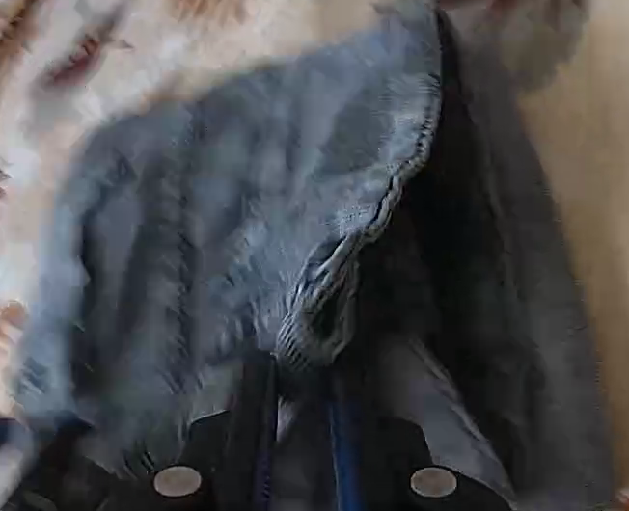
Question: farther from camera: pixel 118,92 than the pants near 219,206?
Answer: Yes

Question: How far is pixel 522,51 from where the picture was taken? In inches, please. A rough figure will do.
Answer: About 9 inches

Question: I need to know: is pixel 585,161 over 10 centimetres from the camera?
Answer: Yes

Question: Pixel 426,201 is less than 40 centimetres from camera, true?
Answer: Yes

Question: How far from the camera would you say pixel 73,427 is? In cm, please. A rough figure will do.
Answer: About 20 centimetres

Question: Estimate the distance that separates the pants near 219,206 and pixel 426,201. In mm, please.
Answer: About 76 millimetres

